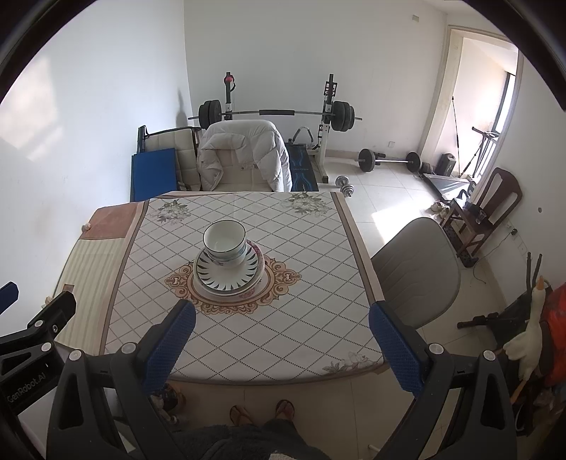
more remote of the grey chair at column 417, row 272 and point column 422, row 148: Point column 422, row 148
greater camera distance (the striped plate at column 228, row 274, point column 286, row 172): Point column 286, row 172
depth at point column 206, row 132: 118 centimetres
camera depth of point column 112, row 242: 68 centimetres
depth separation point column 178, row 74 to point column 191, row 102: 46 centimetres
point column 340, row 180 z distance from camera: 209 centimetres
